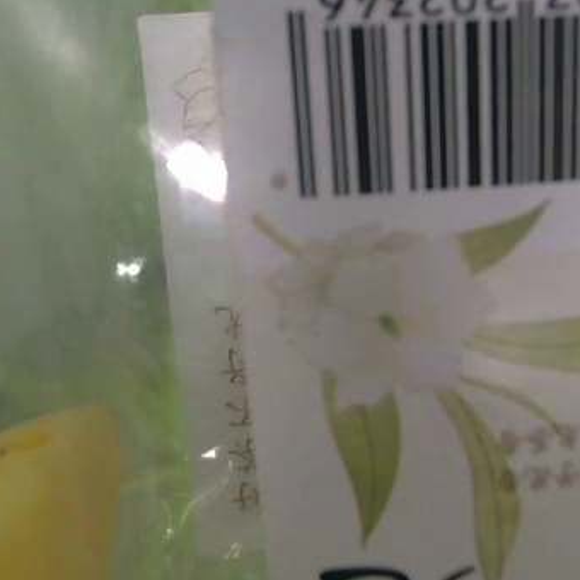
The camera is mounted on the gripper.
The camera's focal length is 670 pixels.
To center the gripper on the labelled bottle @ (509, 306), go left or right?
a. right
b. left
a.
